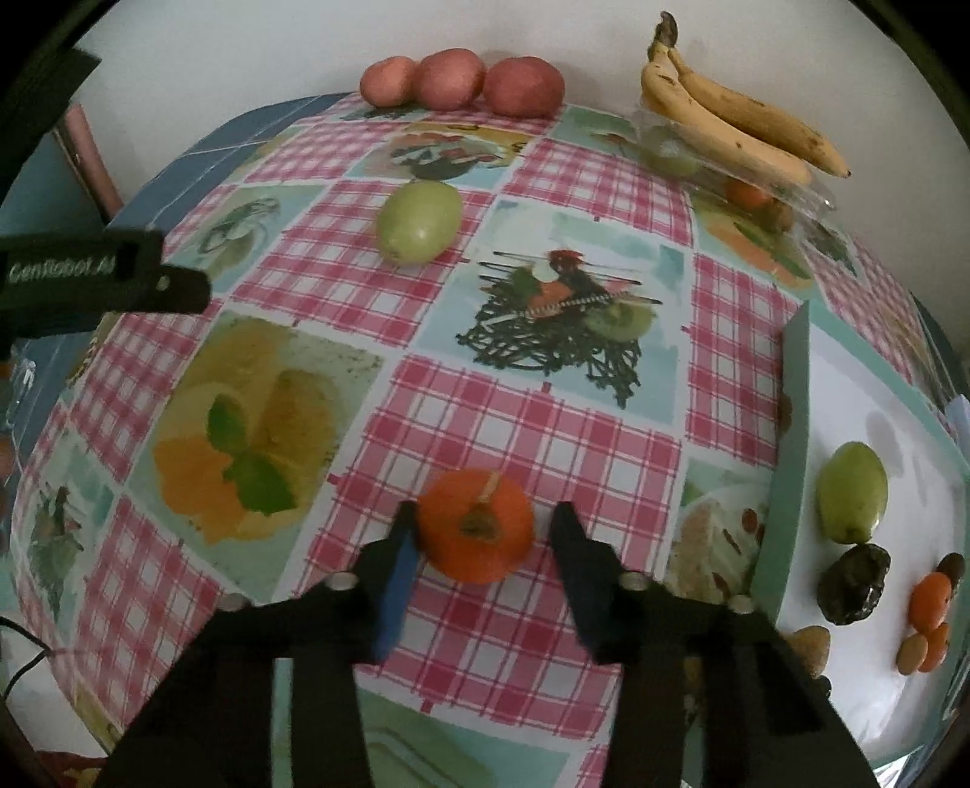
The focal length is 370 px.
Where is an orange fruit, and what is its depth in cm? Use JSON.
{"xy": [476, 518], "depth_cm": 10.2}
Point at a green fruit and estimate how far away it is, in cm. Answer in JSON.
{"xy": [419, 220], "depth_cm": 15.7}
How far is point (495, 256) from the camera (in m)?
0.18
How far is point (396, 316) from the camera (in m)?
0.17
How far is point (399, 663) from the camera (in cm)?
10.7
